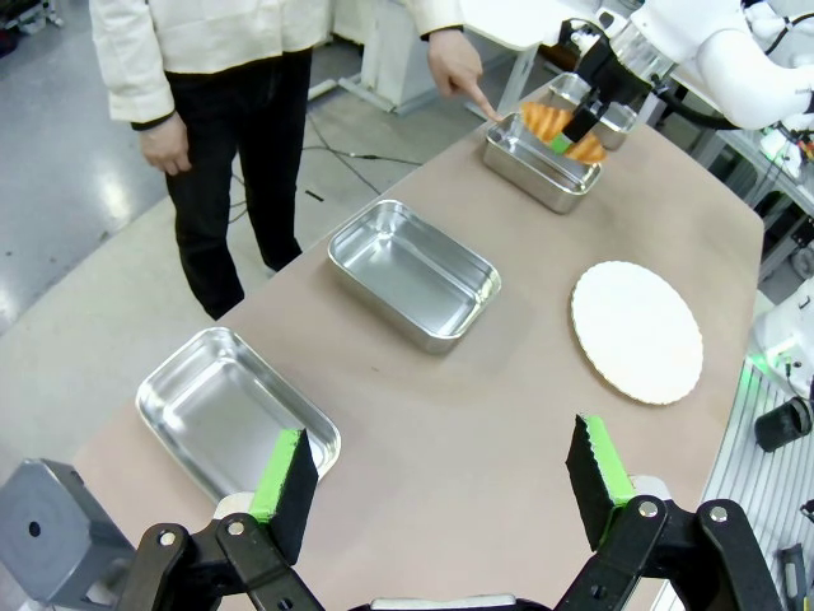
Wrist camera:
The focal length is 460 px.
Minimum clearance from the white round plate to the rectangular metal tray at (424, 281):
11.6 centimetres
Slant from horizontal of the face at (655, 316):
1°
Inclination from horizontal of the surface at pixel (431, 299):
1°
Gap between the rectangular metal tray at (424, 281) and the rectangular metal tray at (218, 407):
12.5 centimetres
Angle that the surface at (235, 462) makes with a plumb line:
89°
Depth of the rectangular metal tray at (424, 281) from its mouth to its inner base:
4.9 centimetres
